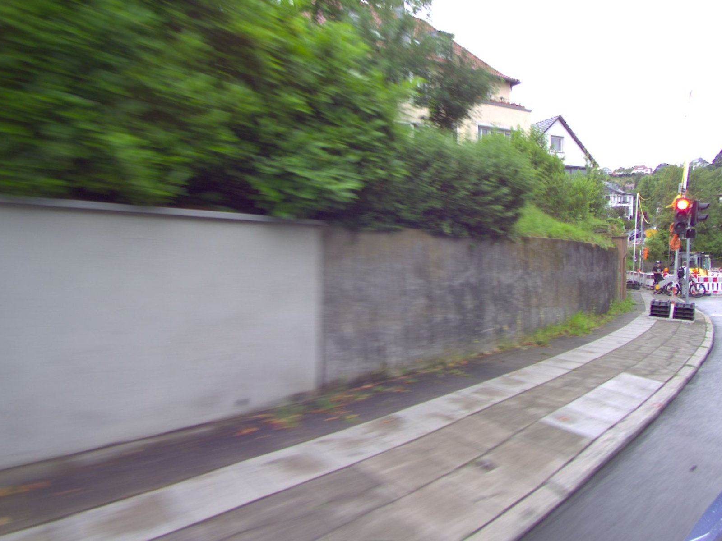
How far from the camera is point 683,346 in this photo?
7447 millimetres

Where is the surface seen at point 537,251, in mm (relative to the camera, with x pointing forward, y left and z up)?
(8081, -3249, 331)

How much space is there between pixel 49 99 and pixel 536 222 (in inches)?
302

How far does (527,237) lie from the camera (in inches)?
309

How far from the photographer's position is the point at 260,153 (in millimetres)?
4324

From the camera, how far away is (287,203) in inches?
158

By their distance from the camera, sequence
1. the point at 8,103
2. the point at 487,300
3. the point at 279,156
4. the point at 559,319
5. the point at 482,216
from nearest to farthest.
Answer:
1. the point at 8,103
2. the point at 279,156
3. the point at 482,216
4. the point at 487,300
5. the point at 559,319

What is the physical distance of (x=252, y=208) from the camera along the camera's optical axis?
4.47m

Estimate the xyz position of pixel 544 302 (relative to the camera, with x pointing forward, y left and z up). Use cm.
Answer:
(825, -345, -58)

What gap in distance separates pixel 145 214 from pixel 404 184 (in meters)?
3.34

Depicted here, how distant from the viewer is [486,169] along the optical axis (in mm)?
6026

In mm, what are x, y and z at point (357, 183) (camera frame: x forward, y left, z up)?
(4458, 29, 836)

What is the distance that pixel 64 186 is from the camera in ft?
10.3

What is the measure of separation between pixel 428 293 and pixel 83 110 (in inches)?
161

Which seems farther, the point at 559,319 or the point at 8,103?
the point at 559,319

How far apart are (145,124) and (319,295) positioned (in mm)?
2143

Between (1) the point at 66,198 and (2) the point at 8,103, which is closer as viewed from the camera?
(2) the point at 8,103

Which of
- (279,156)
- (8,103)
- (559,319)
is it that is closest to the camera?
(8,103)

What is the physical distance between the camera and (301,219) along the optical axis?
4203 millimetres

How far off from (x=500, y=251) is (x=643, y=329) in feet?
15.0

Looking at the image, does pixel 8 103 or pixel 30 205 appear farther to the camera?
pixel 30 205

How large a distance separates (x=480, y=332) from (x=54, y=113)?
5550 mm

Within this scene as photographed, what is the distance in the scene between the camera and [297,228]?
4226 millimetres
